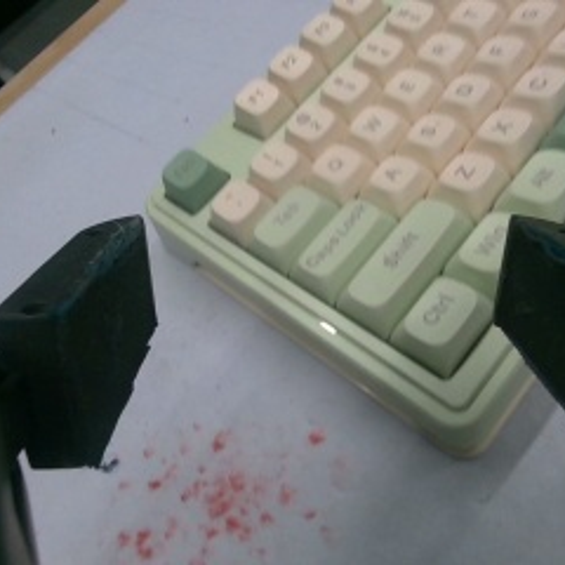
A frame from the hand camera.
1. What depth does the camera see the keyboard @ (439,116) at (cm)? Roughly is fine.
16 centimetres
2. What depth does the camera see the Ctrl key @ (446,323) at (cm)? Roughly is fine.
12 centimetres
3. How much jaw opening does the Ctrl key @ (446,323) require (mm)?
16 millimetres
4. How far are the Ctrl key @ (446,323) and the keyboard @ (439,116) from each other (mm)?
71 millimetres
